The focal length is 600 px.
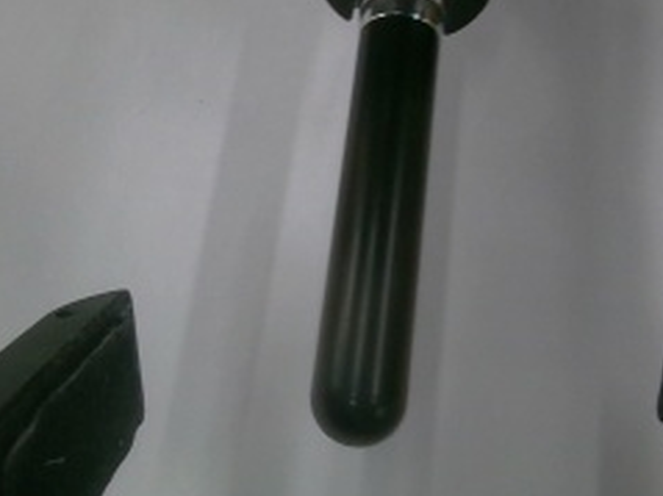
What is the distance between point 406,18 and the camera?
11.8 cm

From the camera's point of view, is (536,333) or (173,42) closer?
(536,333)

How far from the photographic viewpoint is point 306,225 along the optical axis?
0.553ft

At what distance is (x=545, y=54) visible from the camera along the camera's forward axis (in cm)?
18.7

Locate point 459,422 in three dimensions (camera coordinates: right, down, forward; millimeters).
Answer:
(33, 46, 154)

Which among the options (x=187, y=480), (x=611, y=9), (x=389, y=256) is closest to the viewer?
(x=389, y=256)

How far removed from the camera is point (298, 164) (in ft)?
0.570

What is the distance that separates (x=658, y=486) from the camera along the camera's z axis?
0.151 metres

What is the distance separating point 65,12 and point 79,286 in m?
0.086

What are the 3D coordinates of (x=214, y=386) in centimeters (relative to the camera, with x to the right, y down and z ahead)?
(-3.0, 3.6, 15.5)

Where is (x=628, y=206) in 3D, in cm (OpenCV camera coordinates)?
(8.6, -1.2, 17.3)

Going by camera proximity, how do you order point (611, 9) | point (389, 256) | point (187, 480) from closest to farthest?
point (389, 256)
point (187, 480)
point (611, 9)

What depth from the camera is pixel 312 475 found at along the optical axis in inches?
5.88

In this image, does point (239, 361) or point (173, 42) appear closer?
point (239, 361)

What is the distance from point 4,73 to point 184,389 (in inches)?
4.25

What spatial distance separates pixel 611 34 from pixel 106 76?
0.155 m

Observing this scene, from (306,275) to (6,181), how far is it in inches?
3.46

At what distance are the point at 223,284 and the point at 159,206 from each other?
29mm

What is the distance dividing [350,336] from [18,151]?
125 mm

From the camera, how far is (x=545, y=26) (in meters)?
0.190

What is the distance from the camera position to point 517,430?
0.154 metres

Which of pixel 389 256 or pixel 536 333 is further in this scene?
pixel 536 333

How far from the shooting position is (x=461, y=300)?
163mm
